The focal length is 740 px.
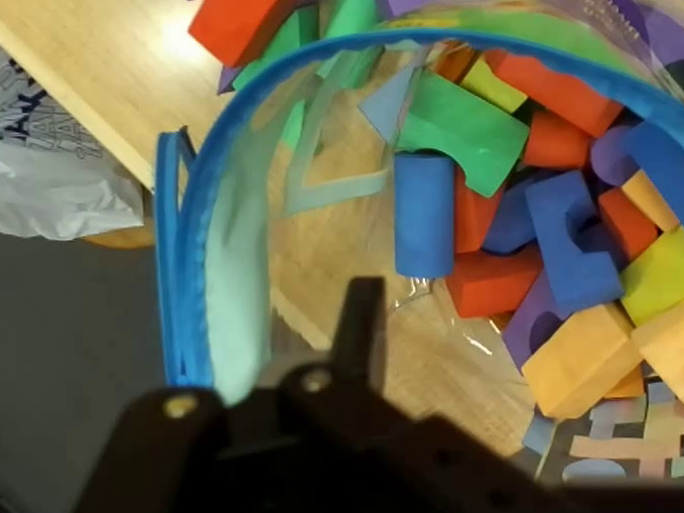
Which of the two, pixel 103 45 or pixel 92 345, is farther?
pixel 92 345

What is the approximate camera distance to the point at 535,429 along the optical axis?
46.3cm

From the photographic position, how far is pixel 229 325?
13.39 inches

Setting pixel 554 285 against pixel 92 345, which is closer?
pixel 554 285

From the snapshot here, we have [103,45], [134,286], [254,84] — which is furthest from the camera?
[134,286]

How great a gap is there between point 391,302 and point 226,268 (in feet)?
0.942

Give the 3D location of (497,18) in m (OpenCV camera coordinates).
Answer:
(0.049, -0.075, 0.227)

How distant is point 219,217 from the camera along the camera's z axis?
30.9 cm

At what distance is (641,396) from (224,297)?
0.307 meters

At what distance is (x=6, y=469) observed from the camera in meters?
2.431

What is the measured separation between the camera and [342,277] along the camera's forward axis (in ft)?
1.971

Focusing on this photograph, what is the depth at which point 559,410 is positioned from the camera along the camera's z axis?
1.517ft

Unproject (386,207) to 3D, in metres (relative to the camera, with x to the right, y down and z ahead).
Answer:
(0.034, -0.037, 0.560)

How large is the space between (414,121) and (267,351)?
0.166 meters

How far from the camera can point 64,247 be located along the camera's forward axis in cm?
201.6

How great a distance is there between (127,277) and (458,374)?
1535mm

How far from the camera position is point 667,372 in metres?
0.419

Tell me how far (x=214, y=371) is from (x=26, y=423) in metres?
2.190

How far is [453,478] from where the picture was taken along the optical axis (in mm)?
86

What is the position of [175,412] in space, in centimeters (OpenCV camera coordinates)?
(-2.2, 2.2, 10.8)

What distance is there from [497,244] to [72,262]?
172.0cm

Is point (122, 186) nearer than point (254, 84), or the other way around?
point (254, 84)

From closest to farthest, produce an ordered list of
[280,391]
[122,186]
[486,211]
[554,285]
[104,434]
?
[280,391] → [554,285] → [486,211] → [122,186] → [104,434]
